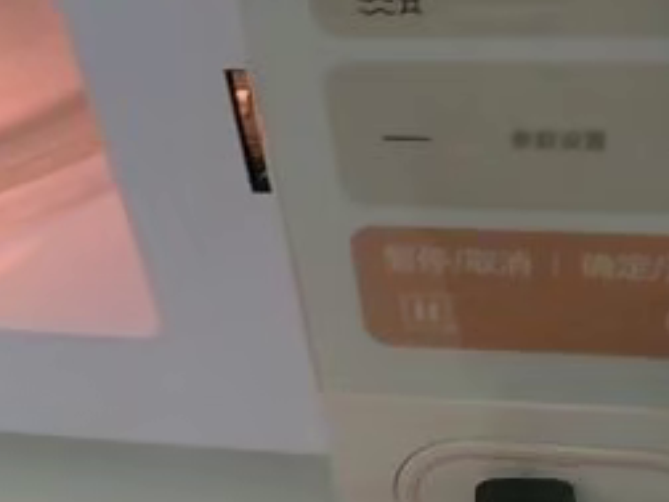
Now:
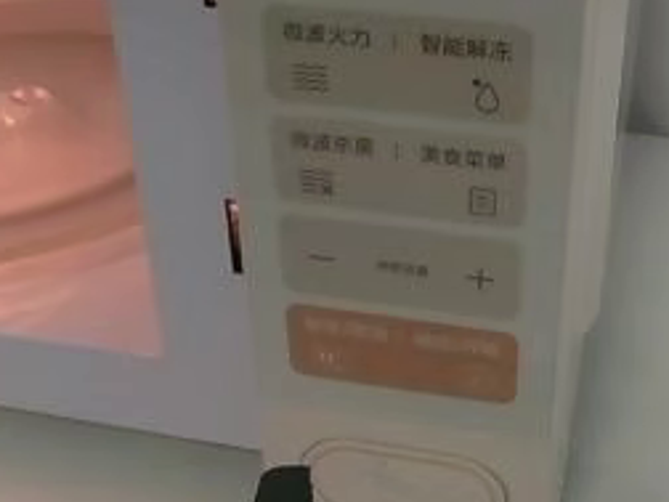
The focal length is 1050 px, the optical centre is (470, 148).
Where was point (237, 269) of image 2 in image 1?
[260, 186]
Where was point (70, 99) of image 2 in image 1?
[10, 1]
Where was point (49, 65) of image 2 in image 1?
out of view
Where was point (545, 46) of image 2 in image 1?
out of view
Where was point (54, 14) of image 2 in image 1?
out of view
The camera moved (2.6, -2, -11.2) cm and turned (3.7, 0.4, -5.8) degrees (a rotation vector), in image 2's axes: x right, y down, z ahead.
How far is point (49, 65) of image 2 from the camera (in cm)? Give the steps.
In image 1: out of view, so can't triangulate
Depth by eye ≈ 48.1 cm
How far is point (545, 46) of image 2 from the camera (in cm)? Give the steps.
In image 1: out of view, so can't triangulate
Depth by eye ≈ 21.5 cm
